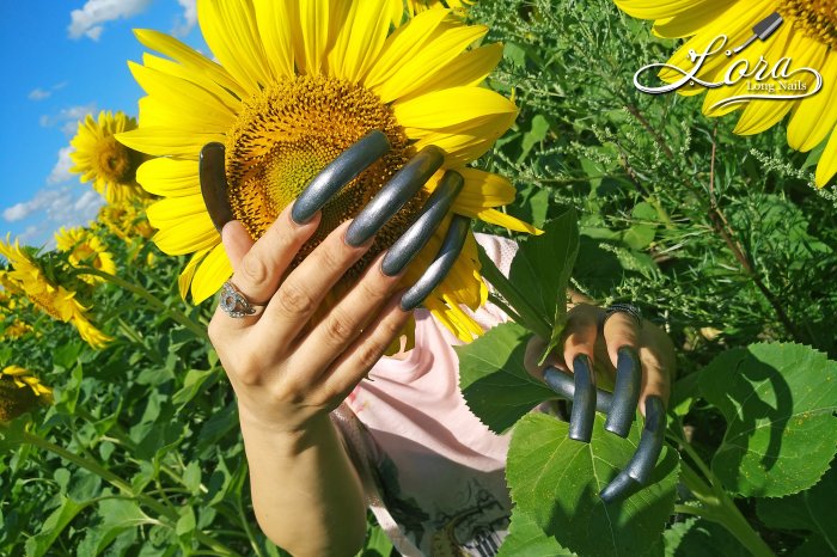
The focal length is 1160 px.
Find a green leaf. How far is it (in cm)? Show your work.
Pixel: (548, 269)
Opposite edges: (550, 346), (556, 218)
Span in pixels = √((556 − 550)² + (346 − 218)²) = 128 px
Real span ≈ 8.0 cm
Depth = focal length × real span ÷ span in pixels = 1160 × 8.0 ÷ 128 = 72.5 cm
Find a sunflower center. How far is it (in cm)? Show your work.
Pixel: (305, 150)
Opposite edges: (226, 145), (425, 195)
Span in pixels = √((425 − 226)² + (195 − 145)²) = 205 px
Real span ≈ 12.8 cm
Depth = focal length × real span ÷ span in pixels = 1160 × 12.8 ÷ 205 = 72.4 cm
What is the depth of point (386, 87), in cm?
70.6
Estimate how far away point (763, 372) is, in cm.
80.9
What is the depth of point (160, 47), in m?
0.72
